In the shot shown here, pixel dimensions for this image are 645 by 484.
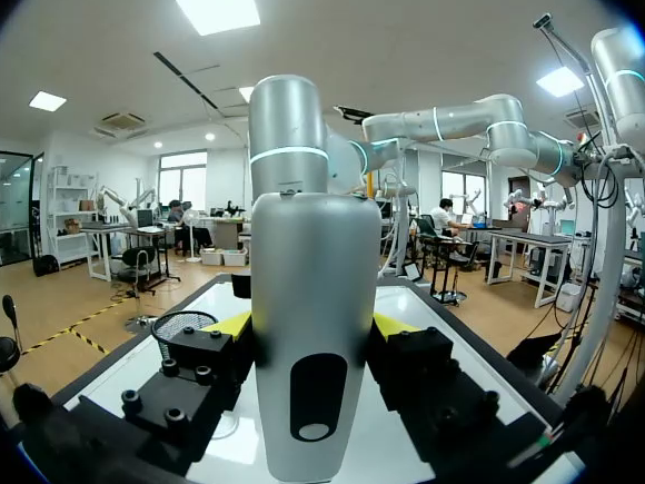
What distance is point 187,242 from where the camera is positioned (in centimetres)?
434.7

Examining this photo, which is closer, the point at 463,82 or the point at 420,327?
the point at 420,327

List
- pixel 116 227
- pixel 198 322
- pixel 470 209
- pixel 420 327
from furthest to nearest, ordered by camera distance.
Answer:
pixel 470 209, pixel 116 227, pixel 420 327, pixel 198 322

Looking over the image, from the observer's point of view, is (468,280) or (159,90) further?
(468,280)

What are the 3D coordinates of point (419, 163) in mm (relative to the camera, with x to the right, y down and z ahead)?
(2286, -1811, 4937)

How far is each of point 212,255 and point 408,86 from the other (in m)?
3.98

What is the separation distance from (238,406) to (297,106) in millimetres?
365

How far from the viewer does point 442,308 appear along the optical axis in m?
0.52

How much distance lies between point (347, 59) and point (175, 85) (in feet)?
7.14

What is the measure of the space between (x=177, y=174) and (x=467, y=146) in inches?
281.46

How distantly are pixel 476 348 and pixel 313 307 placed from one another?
41.0cm

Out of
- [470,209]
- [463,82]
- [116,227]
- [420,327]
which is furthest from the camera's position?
[470,209]

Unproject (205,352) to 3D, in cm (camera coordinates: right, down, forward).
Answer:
(-3.9, 3.8, 6.7)

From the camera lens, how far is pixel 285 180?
0.788 ft

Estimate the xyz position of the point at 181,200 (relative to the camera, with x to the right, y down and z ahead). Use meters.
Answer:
(-3.606, -1.025, 5.206)

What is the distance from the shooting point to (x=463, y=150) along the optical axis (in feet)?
14.87

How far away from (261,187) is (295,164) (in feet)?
0.15

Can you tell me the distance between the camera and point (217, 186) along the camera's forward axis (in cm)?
520.3

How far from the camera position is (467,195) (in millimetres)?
4318

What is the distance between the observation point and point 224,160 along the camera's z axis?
512.7 cm

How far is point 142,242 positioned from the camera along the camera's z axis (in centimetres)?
237.2

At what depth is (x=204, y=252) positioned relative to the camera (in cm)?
372.5
